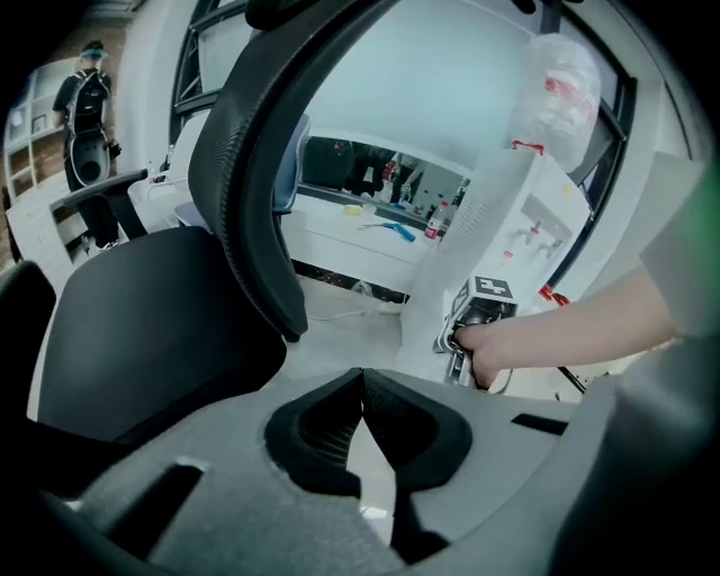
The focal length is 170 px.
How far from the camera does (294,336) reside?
0.593ft

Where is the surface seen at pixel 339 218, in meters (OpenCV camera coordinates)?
(-0.094, -0.302, 0.748)

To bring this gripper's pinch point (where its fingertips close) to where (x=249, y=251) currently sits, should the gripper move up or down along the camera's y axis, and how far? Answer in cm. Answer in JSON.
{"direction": "up", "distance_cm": 7.9}

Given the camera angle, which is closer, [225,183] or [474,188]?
[225,183]

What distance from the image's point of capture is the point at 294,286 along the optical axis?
0.609ft

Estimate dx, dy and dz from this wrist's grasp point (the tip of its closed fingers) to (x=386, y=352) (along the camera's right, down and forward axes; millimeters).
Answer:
(110, 250, 607)

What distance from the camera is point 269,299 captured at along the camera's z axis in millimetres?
141

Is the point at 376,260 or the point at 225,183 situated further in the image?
the point at 376,260

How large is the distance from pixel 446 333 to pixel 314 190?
3.506 feet

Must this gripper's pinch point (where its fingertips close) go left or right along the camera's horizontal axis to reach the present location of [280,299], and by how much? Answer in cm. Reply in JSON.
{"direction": "left", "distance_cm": 8.5}

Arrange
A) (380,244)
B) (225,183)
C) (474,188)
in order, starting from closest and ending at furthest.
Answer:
(225,183) < (474,188) < (380,244)

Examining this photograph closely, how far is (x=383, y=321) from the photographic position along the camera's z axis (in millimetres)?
853

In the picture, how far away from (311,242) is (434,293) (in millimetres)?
626

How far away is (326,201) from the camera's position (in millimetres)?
953

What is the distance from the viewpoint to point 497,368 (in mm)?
155

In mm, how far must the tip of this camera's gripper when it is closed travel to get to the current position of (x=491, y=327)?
164

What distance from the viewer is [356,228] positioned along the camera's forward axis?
0.76m

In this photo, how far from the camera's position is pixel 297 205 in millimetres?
801

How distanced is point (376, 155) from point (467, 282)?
1095mm

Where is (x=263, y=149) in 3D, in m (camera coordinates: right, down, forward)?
(-0.067, -0.094, 0.090)

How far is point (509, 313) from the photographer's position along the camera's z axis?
0.584ft

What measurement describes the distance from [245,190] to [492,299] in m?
0.28

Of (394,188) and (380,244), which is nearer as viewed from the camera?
(380,244)

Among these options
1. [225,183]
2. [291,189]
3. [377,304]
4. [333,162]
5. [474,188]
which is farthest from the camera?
[333,162]

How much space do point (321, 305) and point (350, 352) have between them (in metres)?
0.28

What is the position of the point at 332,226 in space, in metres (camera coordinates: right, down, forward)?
(-0.129, -0.272, 0.772)

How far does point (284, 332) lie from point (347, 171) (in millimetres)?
1228
